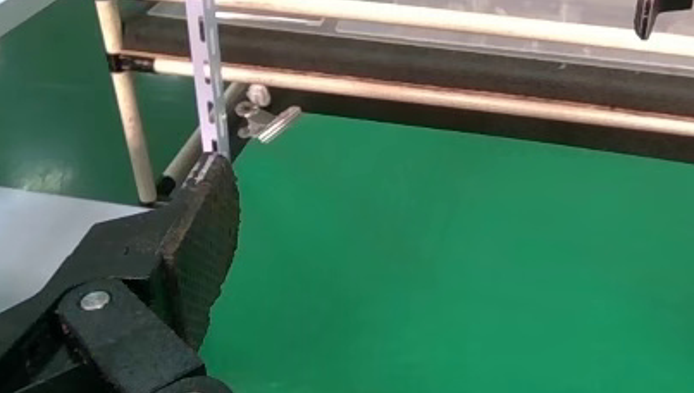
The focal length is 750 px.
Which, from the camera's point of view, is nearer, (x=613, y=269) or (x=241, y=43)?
(x=613, y=269)

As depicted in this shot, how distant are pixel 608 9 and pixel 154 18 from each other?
65.5 centimetres

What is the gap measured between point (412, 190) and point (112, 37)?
549mm

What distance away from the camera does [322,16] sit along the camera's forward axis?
3.196ft

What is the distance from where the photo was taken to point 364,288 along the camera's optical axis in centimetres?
63.6

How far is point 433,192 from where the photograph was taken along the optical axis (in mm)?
732

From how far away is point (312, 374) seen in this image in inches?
22.55

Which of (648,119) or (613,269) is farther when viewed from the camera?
(648,119)

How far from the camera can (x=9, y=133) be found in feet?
7.51

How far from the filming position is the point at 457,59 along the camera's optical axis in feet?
3.18

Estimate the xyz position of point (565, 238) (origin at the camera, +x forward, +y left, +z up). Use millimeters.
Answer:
(674, -202, -39)

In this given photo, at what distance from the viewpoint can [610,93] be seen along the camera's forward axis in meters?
0.92

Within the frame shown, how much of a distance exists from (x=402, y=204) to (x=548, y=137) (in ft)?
1.07

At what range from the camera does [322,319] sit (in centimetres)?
61.2

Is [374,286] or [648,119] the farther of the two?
[648,119]

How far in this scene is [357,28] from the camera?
40.30 inches

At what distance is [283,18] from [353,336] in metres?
0.59

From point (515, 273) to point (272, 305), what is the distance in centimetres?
20.6

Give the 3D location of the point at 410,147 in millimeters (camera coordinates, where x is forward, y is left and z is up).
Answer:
(790, -70, 53)

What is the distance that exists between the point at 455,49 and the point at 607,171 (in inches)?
12.25

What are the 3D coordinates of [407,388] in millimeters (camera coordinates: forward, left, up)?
(559, -46, -140)
